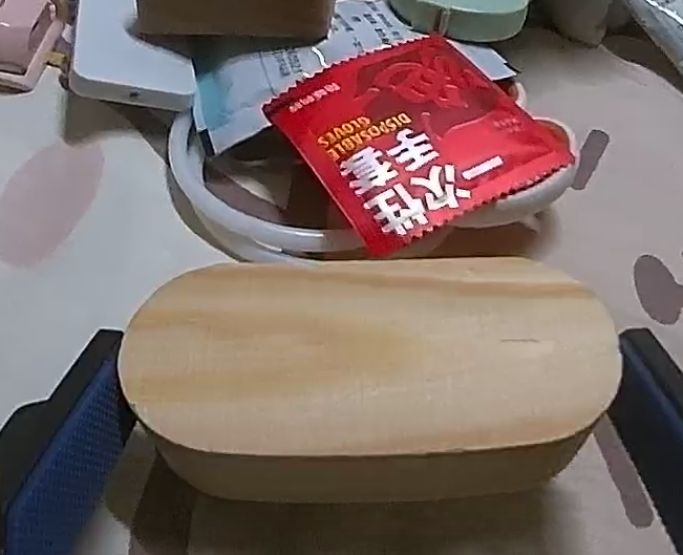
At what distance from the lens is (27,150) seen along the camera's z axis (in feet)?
0.561

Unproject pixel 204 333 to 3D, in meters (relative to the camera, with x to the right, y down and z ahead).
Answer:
(-0.022, 0.009, 0.104)

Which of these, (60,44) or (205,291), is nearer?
(205,291)

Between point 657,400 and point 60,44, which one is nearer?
point 657,400

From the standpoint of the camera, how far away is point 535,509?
0.445 feet

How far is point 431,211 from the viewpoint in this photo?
15.6 centimetres

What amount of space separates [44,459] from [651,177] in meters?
0.196

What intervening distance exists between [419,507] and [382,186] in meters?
0.077

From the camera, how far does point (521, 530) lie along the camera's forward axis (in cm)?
13.2

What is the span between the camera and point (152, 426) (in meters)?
0.096

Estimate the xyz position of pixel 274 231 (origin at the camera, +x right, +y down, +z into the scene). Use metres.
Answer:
(-0.017, -0.011, 0.163)

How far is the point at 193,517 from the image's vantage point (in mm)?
127

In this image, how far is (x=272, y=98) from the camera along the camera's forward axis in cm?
17.8

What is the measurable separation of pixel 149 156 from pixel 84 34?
4.6 centimetres

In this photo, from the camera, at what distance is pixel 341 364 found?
100mm

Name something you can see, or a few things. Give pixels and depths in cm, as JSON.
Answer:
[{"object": "red glove packet", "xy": [417, 144], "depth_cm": 16.3}, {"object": "oval wooden box", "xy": [369, 375], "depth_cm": 9.9}]

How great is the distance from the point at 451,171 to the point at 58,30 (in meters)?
0.138

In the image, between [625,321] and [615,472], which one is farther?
[625,321]
